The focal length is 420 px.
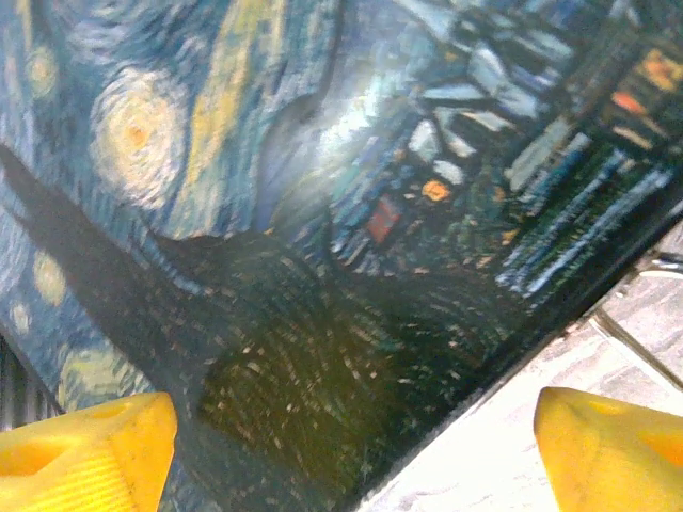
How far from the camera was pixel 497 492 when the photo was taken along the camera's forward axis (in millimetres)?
152

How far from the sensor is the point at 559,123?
0.212 feet

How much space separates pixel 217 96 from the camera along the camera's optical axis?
87mm

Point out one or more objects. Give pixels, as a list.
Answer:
- box lid (320, 214)

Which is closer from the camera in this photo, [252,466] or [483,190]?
[483,190]

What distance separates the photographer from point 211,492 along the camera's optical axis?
105 millimetres

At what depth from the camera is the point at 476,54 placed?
0.066 m

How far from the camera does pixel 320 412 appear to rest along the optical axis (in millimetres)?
87

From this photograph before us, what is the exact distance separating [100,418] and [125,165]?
58 mm

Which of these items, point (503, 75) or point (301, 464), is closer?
point (503, 75)

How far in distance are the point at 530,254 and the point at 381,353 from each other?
0.032 m

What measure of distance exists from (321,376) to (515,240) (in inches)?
1.81

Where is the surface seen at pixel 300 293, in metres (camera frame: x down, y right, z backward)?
(0.008, -0.008, -0.085)

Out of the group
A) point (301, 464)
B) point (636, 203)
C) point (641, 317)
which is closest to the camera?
point (636, 203)

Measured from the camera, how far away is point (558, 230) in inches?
2.57

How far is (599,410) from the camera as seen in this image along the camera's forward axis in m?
0.075

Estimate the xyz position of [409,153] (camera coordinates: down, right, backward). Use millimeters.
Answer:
(-18, 12, -73)

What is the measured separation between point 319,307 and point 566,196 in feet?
0.157
